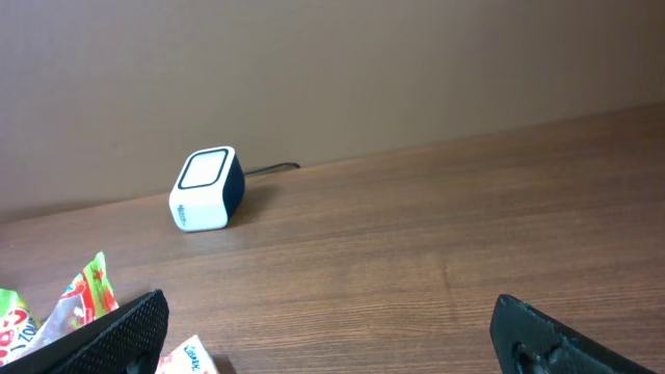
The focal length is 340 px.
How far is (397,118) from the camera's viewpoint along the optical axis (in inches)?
22.85

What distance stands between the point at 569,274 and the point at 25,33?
0.819 meters

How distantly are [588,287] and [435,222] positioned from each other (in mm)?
158

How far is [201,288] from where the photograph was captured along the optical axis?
1.286 ft

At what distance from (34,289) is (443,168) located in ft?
2.022

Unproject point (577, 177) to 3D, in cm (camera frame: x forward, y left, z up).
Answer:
(41.8, -31.0, 1.1)

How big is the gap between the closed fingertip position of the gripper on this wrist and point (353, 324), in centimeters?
22.5

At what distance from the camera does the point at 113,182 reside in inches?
26.64

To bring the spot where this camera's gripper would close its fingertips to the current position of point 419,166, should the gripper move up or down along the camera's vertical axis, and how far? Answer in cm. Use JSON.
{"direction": "up", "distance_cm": 6.5}

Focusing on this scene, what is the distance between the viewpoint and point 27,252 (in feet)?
1.899

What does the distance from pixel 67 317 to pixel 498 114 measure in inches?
25.40

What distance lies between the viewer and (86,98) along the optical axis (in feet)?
1.946

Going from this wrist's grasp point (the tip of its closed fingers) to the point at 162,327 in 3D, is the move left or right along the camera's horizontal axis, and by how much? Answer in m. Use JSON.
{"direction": "left", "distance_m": 0.046}

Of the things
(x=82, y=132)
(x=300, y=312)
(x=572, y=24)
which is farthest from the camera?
(x=82, y=132)

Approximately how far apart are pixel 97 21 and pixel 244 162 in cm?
32.1

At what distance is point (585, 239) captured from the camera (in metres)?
0.326

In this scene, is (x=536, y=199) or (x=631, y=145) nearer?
(x=536, y=199)

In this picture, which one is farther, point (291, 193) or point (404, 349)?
point (291, 193)

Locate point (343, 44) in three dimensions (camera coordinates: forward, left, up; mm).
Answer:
(527, -22, 222)

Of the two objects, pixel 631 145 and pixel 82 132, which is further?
pixel 82 132

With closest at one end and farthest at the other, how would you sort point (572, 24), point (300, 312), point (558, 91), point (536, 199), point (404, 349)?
point (404, 349), point (300, 312), point (536, 199), point (572, 24), point (558, 91)

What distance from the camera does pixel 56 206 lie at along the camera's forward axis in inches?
28.11

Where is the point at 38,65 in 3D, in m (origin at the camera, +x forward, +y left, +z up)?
(0.569, 0.495, 0.204)

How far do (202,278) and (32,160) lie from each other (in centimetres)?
52.8

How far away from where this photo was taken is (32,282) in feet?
1.611

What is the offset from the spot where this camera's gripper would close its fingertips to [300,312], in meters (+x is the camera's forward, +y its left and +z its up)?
(0.231, 0.028, -0.088)

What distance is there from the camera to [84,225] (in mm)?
626
